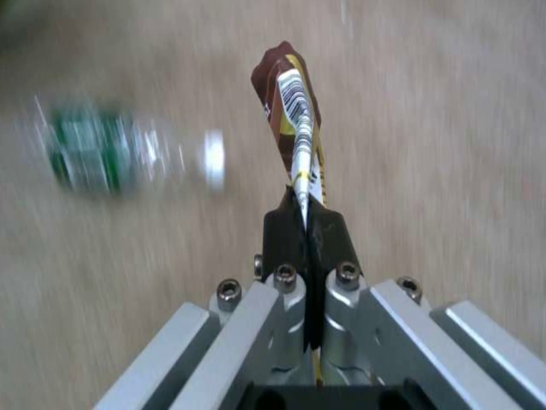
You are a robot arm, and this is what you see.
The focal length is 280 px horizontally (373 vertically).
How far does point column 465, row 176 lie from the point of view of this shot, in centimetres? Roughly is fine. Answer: Around 31 cm.
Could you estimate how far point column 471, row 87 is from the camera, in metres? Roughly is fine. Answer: Point column 471, row 87 sits about 0.37 m away.
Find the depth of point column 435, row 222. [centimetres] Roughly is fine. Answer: Maybe 28 cm.
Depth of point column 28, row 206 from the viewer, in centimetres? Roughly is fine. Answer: About 24 cm.
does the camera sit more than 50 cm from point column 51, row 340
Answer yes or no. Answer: No.
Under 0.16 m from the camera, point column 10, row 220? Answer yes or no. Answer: No.
